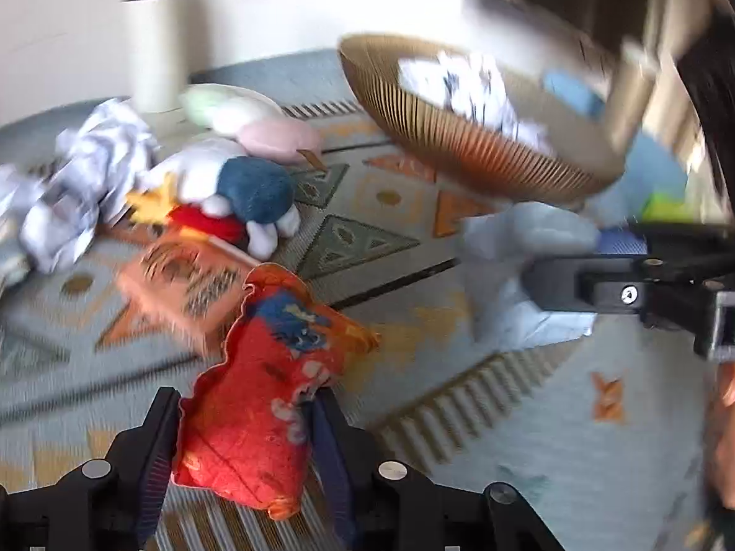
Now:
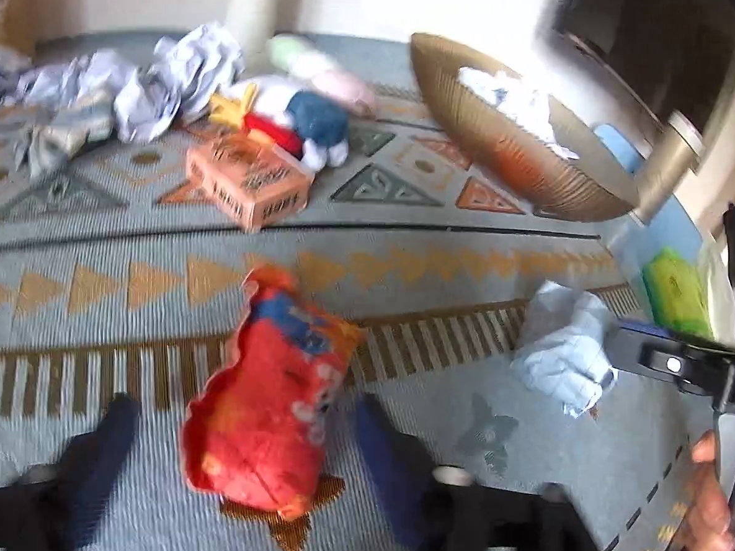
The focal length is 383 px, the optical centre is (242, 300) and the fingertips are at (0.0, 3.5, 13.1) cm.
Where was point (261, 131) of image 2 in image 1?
[193, 227]
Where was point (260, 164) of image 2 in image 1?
[201, 272]
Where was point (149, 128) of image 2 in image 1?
[71, 249]
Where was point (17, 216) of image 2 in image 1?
out of view
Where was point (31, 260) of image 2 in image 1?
out of view
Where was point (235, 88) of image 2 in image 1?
[154, 173]
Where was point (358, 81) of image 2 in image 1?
[293, 124]
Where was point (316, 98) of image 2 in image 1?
[247, 167]
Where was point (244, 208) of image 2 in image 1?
[194, 339]
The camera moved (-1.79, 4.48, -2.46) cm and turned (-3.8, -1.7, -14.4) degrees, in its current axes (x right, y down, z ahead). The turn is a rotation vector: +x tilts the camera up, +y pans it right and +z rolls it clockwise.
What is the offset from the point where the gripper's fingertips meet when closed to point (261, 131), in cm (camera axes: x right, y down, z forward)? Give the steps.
Match in image 1: (193, 227)
Lens distortion: too large to triangulate
Depth: about 19.9 cm
Right of the camera: about 1.0 cm
Down from the camera: about -9.4 cm
From the fingertips = (right, down, depth) - fingertips = (1.0, -9.4, 19.9) - (0.0, 3.5, 13.1) = (1.0, -12.9, 6.8) cm
Between the fingers? no
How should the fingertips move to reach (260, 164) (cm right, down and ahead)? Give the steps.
Match in image 1: (201, 272)
Lens distortion: too large to triangulate
Depth: about 19.2 cm
Right of the camera: about 0.9 cm
Down from the camera: about -7.1 cm
From the fingertips = (right, down, depth) - fingertips = (0.9, -7.1, 19.2) - (0.0, 3.5, 13.1) = (0.9, -10.6, 6.1) cm
Between the fingers? no
